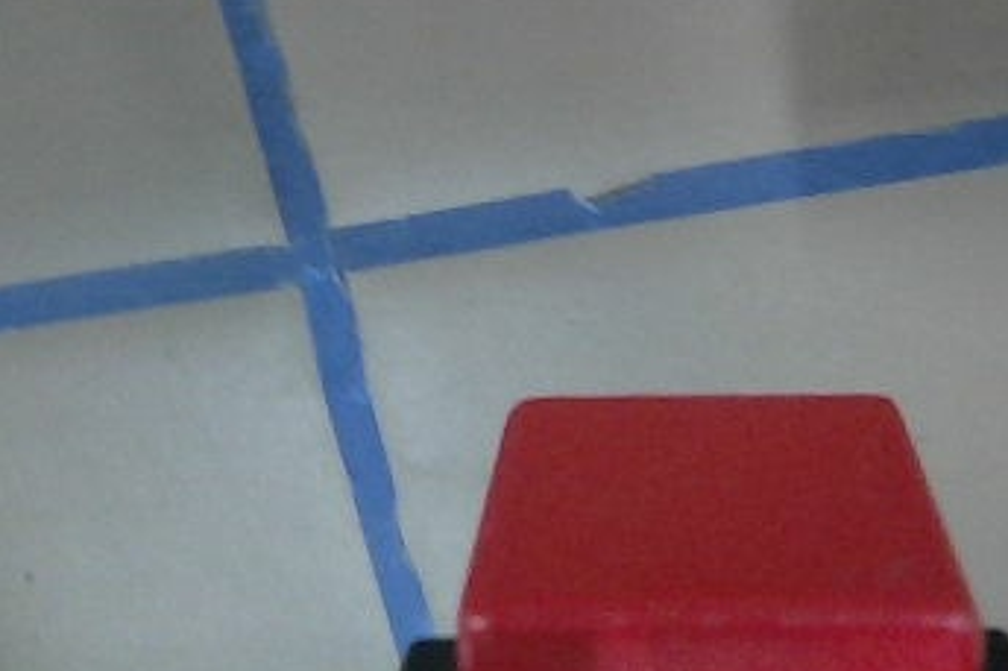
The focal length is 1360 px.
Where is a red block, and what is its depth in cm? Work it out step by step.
Location: (725, 634)
Edges: (461, 657), (980, 657)
Apparent span = 980 − 461 = 519 px
Physical span ≈ 4.9 cm
Depth = focal length × physical span ÷ apparent span = 1360 × 4.9 ÷ 519 = 12.8 cm
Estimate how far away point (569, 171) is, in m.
0.267
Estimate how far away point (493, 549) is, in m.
0.138
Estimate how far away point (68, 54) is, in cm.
26.8
